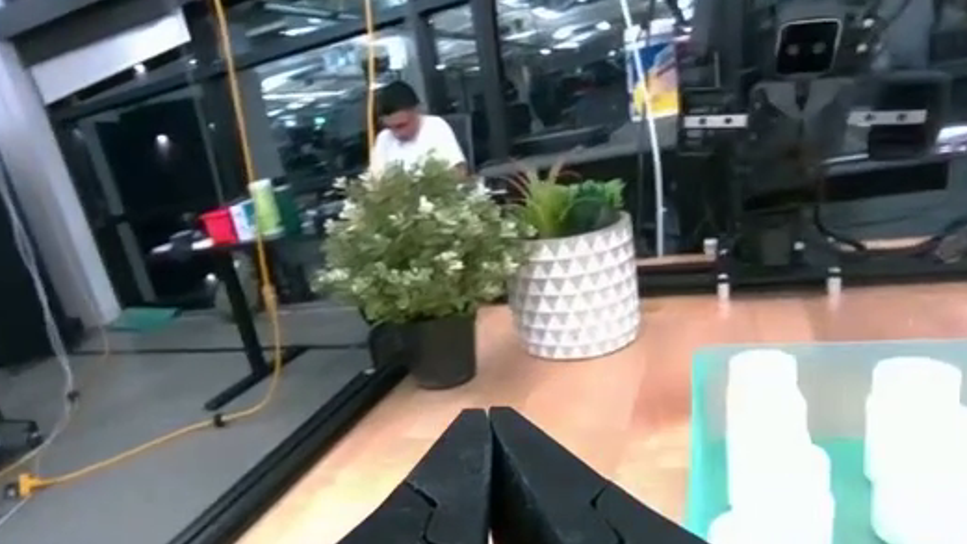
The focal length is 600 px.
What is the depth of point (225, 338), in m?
4.21
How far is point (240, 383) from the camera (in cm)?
332.8
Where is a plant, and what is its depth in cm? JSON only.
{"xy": [567, 210], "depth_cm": 57.8}
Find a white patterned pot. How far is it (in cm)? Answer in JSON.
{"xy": [570, 288], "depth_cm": 57.9}
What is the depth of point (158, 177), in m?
4.45
